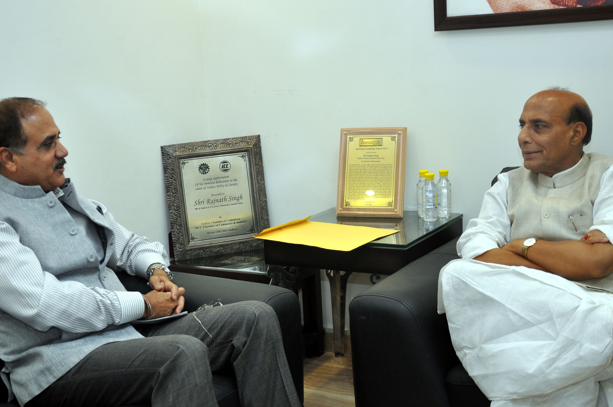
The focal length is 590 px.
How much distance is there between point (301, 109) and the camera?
9.07ft

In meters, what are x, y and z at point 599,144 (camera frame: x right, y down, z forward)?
(1.08, -0.22, 2.24)

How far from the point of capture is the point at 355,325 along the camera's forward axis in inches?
67.9

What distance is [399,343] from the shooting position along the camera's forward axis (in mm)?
1661

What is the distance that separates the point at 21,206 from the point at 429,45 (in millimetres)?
1688

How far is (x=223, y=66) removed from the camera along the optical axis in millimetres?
2898

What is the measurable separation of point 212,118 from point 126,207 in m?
0.73

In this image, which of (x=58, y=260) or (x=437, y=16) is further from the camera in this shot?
(x=437, y=16)

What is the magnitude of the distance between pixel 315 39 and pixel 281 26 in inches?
7.4

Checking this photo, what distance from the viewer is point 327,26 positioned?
2649 millimetres

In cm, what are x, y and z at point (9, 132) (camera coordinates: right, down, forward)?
(-83, -20, 161)

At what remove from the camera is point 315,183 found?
9.17ft

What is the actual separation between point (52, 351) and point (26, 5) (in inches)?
49.0

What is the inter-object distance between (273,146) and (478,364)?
63.0 inches

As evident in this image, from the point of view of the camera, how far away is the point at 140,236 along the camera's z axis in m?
2.33

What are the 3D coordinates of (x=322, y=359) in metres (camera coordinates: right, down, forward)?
(0.07, 0.74, 2.79)

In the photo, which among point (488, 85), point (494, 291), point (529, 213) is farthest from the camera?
point (488, 85)

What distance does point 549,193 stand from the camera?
74.8 inches

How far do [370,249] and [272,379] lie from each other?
2.07 feet

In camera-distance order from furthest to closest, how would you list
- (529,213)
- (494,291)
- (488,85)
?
(488,85) → (529,213) → (494,291)

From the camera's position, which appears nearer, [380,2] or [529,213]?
[529,213]

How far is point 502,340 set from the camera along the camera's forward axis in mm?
1543

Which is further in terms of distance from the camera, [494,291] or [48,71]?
[48,71]
